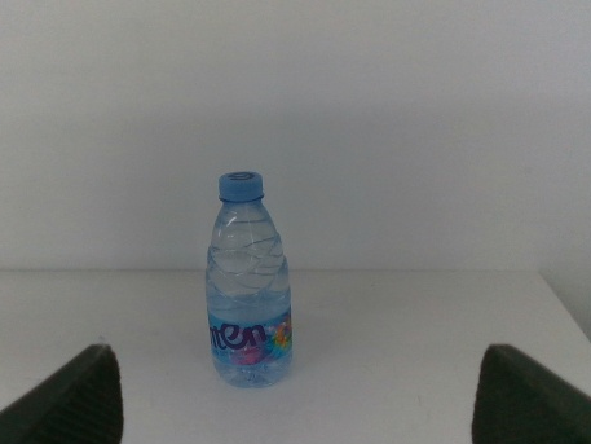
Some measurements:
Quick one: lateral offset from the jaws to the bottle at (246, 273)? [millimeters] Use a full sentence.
The side offset from the fingertips to the bottle at (246, 273) works out to 22 millimeters to the left.
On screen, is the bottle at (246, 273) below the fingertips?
No.
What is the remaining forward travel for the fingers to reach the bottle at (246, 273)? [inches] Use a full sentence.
To be level with the bottle at (246, 273), the gripper must still advance 11.4 inches.
